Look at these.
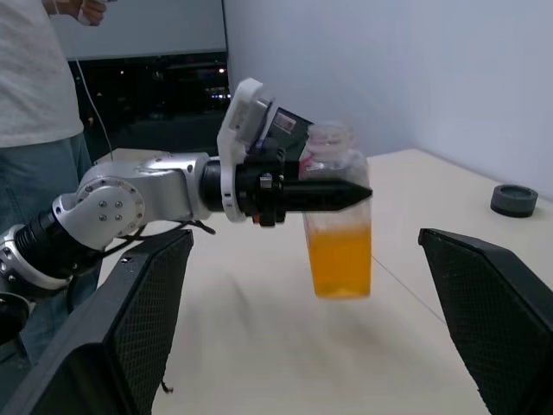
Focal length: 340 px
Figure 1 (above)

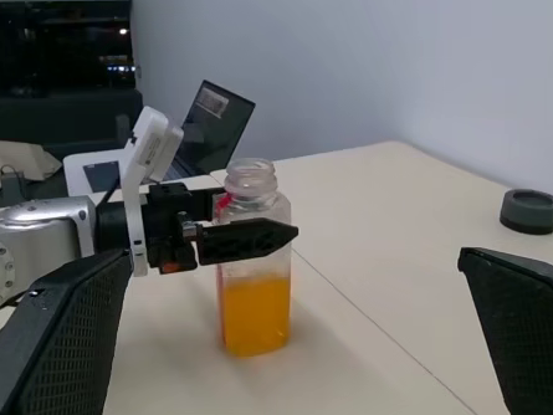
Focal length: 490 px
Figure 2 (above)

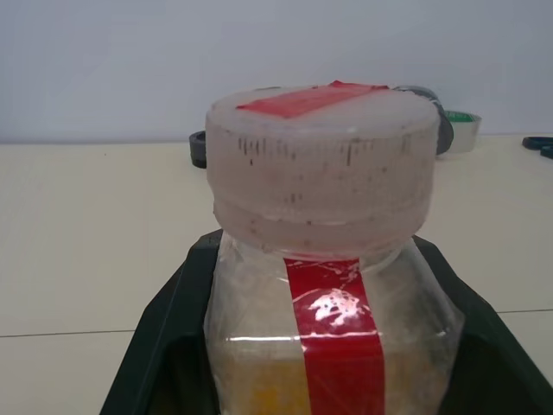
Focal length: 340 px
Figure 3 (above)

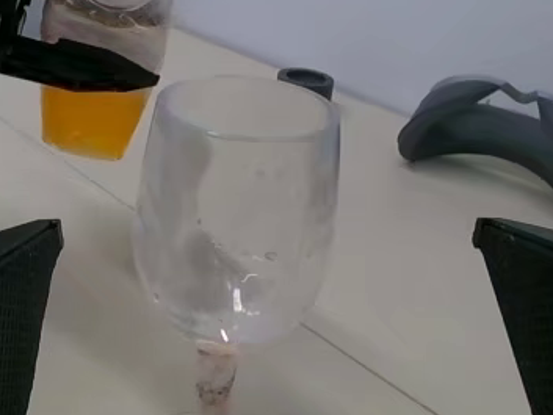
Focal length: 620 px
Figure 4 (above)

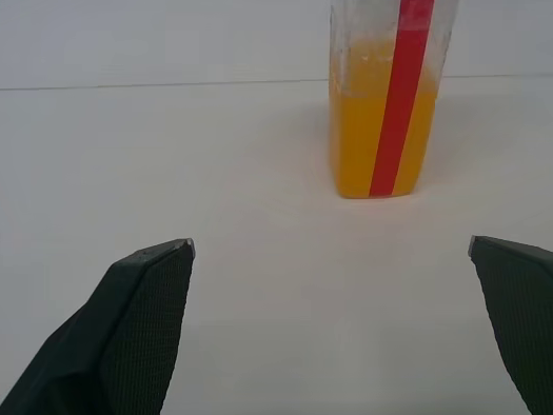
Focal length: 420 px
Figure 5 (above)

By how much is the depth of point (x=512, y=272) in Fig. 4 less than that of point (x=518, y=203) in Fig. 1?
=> 45.9 centimetres
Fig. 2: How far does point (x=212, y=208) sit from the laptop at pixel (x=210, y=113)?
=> 90.8 centimetres
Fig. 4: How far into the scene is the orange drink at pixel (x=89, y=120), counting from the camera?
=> 31.6 centimetres
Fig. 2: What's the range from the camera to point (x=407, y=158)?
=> 82.6 centimetres
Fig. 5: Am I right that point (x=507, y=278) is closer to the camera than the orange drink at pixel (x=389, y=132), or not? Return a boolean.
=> true
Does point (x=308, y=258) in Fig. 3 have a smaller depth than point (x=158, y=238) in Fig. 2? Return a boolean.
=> true
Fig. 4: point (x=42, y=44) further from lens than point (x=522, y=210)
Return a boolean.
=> false
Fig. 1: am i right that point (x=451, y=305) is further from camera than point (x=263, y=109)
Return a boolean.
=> false
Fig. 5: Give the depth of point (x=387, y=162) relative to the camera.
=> 19.2 centimetres
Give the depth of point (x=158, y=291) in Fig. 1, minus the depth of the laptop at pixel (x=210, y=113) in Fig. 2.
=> -115.0 centimetres
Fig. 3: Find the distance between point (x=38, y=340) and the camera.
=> 20.9 centimetres
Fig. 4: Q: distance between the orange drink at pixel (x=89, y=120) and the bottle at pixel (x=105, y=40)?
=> 4.9 centimetres
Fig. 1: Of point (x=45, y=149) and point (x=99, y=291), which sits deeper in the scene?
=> point (x=45, y=149)
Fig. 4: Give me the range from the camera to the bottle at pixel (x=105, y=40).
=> 28.4 centimetres
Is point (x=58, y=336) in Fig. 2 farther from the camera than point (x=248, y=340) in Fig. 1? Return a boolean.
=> false
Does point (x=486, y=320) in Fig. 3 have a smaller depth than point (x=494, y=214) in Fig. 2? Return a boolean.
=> true
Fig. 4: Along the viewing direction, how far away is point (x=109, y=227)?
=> 42.9 centimetres
